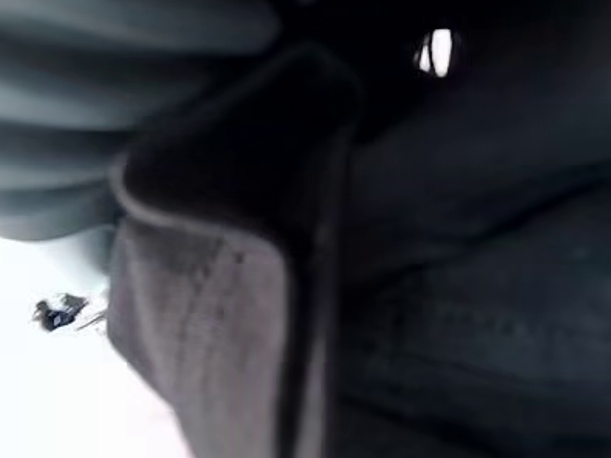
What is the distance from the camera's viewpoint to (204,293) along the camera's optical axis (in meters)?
0.066

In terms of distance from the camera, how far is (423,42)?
4.63 inches

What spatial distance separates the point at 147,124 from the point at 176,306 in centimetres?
2.6

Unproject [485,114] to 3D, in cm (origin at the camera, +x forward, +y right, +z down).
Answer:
(7.3, 2.7, -1.7)

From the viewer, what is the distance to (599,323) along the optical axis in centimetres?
9.5

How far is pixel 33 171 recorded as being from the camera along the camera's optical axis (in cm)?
7.1

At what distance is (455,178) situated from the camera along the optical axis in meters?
0.070

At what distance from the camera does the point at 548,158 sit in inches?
2.58

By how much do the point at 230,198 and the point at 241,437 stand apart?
0.111ft

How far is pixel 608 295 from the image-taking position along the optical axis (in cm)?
9.5

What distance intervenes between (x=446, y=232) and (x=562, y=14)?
3.4 centimetres

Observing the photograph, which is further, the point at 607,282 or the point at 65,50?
the point at 607,282

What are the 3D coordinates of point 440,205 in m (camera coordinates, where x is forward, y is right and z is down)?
(0.070, 0.020, -0.003)

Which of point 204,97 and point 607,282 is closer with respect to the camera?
point 204,97

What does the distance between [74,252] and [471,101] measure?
0.251 ft

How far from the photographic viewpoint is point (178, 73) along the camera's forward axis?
0.066m

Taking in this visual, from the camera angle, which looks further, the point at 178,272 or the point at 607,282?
the point at 607,282

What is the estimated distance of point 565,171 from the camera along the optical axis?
0.074 metres

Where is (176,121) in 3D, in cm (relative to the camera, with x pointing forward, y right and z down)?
(6.9, -1.8, -1.5)

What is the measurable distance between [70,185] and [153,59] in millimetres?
27
